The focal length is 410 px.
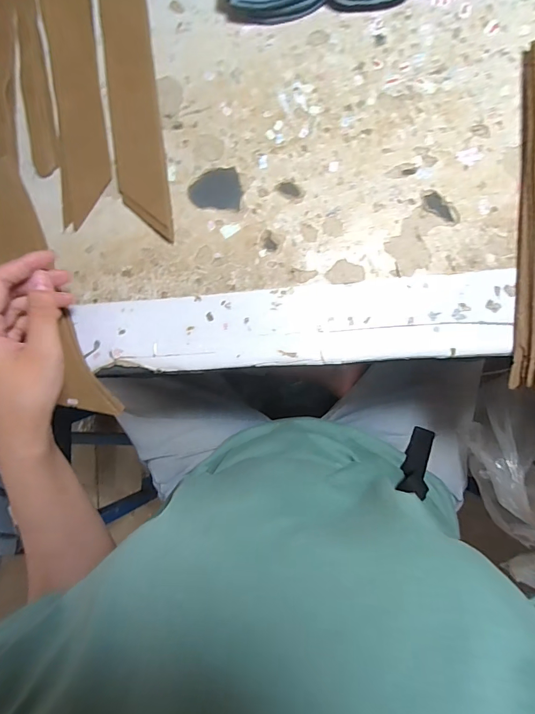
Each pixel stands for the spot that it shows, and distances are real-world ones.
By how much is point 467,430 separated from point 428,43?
403 millimetres

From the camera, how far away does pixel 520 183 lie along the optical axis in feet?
1.040

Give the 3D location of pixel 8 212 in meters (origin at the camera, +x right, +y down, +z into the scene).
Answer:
(-0.217, -0.120, 0.323)

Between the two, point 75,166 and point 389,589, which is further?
point 75,166

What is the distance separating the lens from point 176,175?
0.328 m

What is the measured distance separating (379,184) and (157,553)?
301mm

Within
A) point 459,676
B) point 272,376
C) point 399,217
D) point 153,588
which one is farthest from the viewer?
point 272,376

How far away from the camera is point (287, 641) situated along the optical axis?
0.165 metres

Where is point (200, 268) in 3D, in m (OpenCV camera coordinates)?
(-0.055, -0.072, 0.327)

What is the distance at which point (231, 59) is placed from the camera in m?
0.329

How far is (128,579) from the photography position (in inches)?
7.76

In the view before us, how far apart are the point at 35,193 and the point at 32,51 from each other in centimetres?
12.1

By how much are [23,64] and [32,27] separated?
3.2 cm

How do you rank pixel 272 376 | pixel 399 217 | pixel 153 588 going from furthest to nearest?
pixel 272 376 → pixel 399 217 → pixel 153 588

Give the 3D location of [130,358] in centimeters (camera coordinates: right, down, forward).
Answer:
(-11.4, 0.2, 32.6)

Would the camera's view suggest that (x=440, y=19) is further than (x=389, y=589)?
Yes

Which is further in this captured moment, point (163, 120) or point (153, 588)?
point (163, 120)

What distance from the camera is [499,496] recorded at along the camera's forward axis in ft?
1.497

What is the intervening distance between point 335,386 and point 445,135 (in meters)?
0.321

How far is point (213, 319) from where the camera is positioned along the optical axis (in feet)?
1.067

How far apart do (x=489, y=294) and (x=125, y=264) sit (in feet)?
0.937

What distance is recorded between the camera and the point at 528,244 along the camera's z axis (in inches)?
12.04

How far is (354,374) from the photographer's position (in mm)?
550
